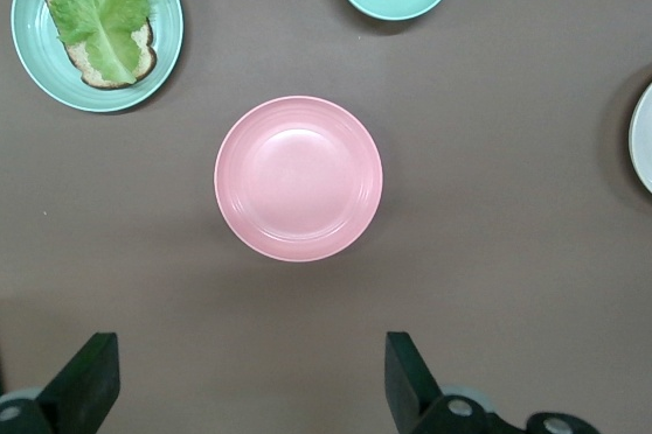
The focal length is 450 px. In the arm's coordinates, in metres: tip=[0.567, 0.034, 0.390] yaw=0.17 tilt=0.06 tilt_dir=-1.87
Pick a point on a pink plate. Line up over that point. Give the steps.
Pink plate: at (299, 180)
Where the gripper would land: (282, 177)
Error right in the image ≈ 0.021 m
Error up in the image ≈ -0.004 m
Image right, in the arm's axes = (cos(yaw), sin(yaw)) = (cos(0.17), sin(0.17)) = (0.986, 0.169)
Image up, in the arm's axes = (-sin(yaw), cos(yaw)) = (-0.169, 0.986)
Move = error right × image right + error up × image up = 0.021 × (0.986, 0.169) + (-0.004) × (-0.169, 0.986) = (0.021, 0.000) m
Target = tip + move = (0.567, 0.034) + (0.021, 0.000) = (0.588, 0.034) m
Distance to move = √(0.021² + 0.000²) = 0.021 m
Lined up before the move (within 0.02 m)? 0.021 ≥ 0.02, so no
